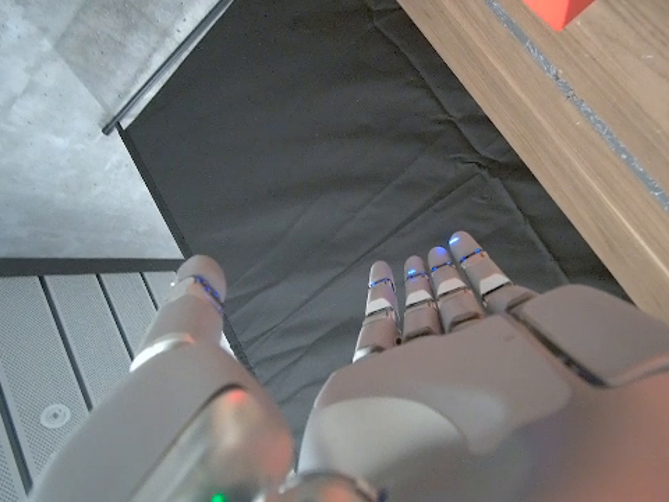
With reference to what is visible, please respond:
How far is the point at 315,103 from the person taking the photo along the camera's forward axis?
0.775 meters

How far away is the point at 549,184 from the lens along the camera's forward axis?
1.648 feet

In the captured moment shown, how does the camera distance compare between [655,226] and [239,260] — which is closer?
[655,226]

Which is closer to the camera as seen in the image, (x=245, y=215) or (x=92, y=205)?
(x=245, y=215)

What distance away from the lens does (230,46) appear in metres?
0.896

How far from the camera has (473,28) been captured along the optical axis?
1.396ft

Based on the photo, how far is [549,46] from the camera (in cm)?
29.6

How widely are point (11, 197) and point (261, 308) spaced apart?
3.150 feet

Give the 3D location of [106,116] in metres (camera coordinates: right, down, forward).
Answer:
(-0.717, -0.393, 1.092)

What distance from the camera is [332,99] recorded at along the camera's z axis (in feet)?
2.473

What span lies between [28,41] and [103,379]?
41.93 inches

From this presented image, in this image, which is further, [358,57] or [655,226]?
[358,57]

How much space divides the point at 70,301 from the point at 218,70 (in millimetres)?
1128

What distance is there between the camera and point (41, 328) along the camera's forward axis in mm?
1287

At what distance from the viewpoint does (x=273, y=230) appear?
0.839 meters

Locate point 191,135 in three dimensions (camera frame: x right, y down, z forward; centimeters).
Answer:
(-40.7, -30.5, 96.3)

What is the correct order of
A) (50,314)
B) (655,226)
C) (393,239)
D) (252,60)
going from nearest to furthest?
(655,226) < (393,239) < (252,60) < (50,314)

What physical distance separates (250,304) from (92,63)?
29.73 inches

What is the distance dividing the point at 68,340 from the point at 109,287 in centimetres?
30.1

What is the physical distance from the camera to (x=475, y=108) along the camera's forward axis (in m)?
0.606

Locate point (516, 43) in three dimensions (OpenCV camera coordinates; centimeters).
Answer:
(21.5, -22.4, 34.8)

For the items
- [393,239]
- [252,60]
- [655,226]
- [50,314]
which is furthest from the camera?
[50,314]

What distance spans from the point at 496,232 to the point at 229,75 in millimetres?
792
